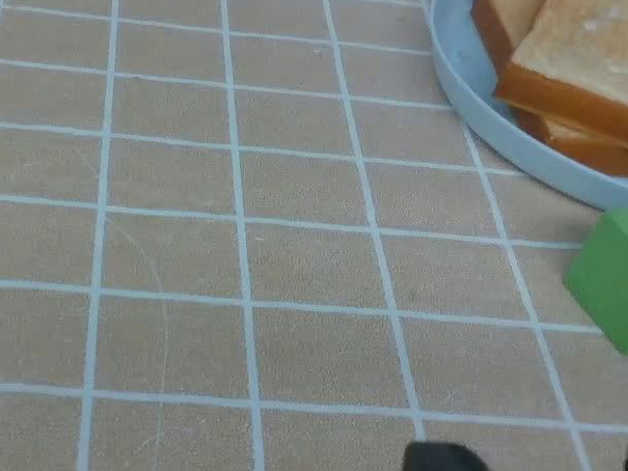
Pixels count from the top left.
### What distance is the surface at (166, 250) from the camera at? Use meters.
The camera is 0.30 meters from the surface at (166, 250).

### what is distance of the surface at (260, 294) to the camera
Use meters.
The depth is 0.30 meters.

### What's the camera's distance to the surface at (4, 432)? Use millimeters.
The surface at (4, 432) sits about 239 millimeters away.

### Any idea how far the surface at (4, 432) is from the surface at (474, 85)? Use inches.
About 10 inches.

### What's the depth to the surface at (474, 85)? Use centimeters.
Depth: 41 centimeters.

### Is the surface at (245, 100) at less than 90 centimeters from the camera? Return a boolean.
true

